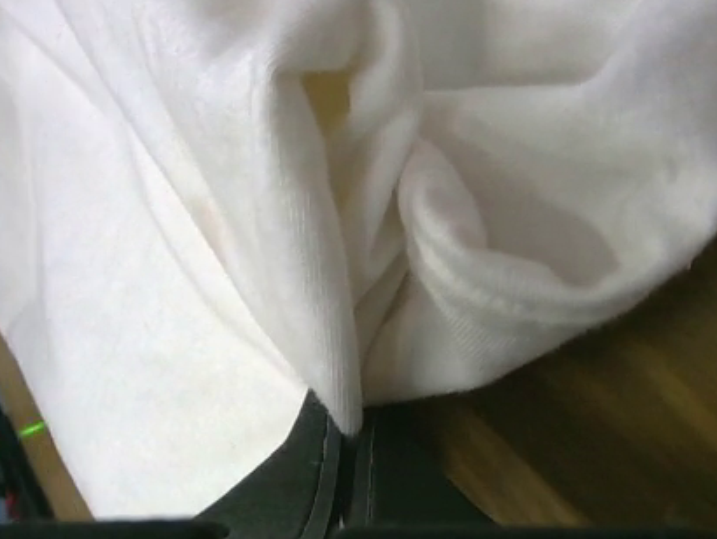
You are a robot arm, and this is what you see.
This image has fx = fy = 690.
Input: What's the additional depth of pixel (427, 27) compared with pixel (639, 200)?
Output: 3cm.
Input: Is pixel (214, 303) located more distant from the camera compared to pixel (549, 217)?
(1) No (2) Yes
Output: 2
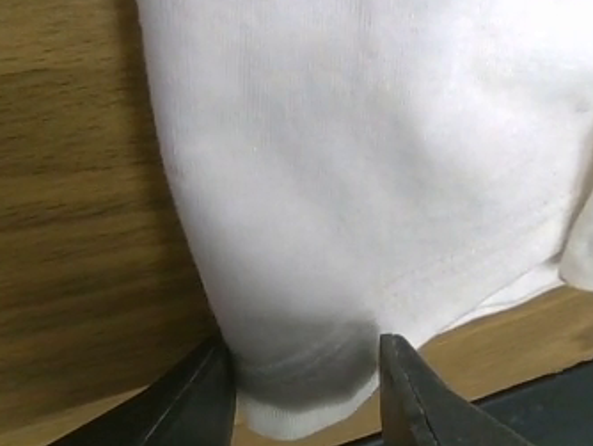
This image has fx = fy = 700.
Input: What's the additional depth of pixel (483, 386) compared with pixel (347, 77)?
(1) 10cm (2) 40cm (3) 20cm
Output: 1
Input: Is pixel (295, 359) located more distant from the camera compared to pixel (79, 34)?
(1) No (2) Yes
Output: 2
